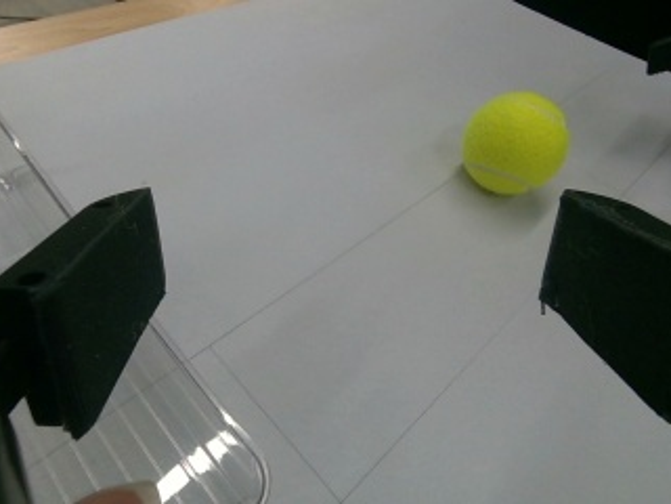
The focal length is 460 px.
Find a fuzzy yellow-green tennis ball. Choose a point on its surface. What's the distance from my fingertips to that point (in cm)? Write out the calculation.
Where the fingertips would meet: pixel (345, 232), depth ≈ 10.8 cm
Fuzzy yellow-green tennis ball: pixel (518, 133), depth ≈ 27.7 cm
Forward = object depth − fingertip depth = 27.7 − 10.8 = 16.9 cm
Right of the fingertips ≈ 11.4 cm
Down from the fingertips ≈ -6.8 cm
Distance = √(forward² + right² + down²) = √(16.9² + 11.4² + (-6.8)²) = 21.5 cm
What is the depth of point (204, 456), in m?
0.19
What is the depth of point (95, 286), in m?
0.07
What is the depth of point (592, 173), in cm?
35.6
